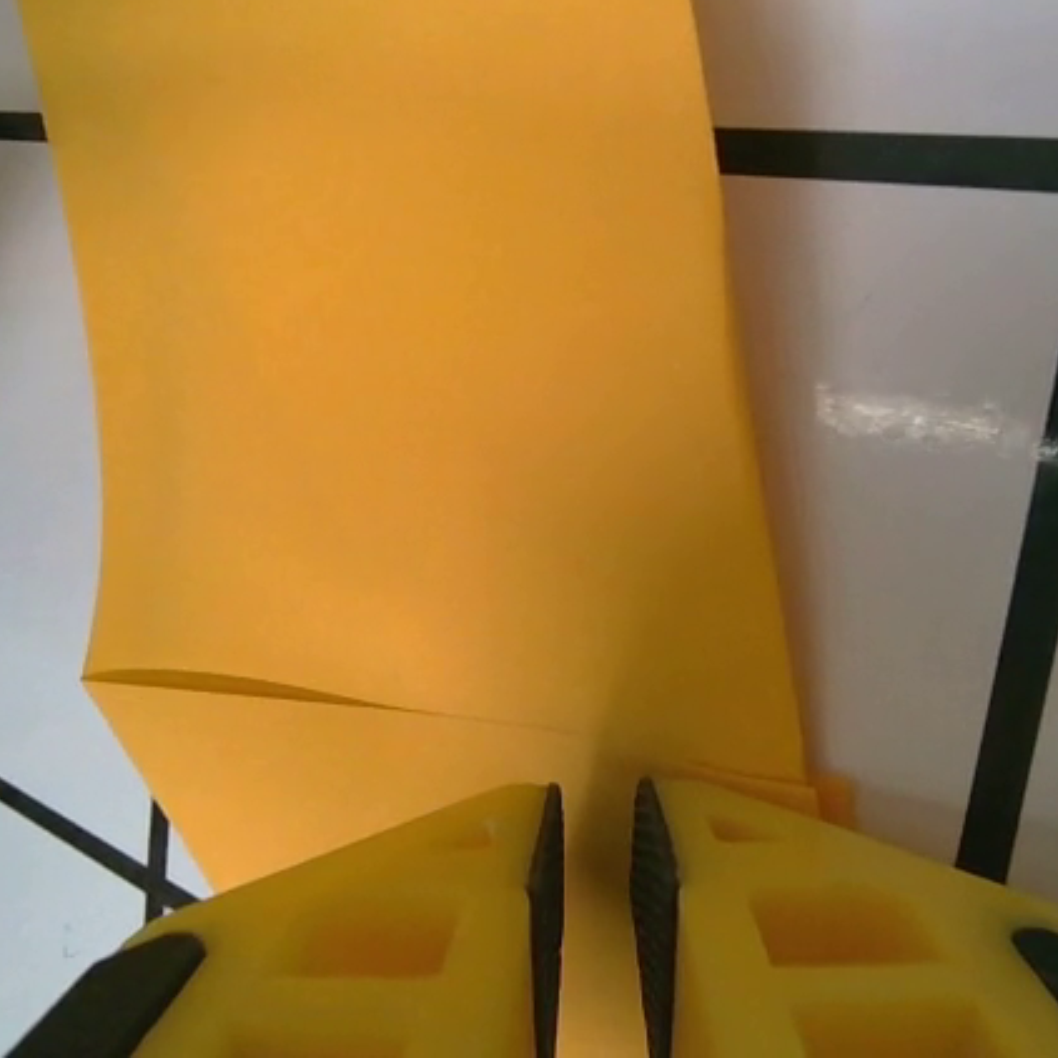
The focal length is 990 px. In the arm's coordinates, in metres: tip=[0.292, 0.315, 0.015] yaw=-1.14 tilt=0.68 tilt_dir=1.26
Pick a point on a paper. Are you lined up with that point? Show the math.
Paper: at (374, 106)
Going straight down, the gripper lands at: (618, 823)
Offset right in the picture ~ -0.023 m
Offset up in the picture ~ 0.071 m
Picture right, in the arm's axes = (cos(yaw), sin(yaw)) = (cos(-1.14), sin(-1.14)) = (0.418, -0.909)
Picture up, in the arm's axes = (-sin(yaw), cos(yaw)) = (0.909, 0.418)
Move = offset right * picture right + offset up * picture up = -0.023 * (0.418, -0.909) + 0.071 * (0.909, 0.418) = (0.055, 0.051) m
New position = tip + move = (0.292, 0.315) + (0.055, 0.051) = (0.347, 0.366) m
Distance to move = sqrt(0.055**2 + 0.051**2) = 0.075 m
Lined up (within 0.02 m)? 0.075 >= 0.02, so no
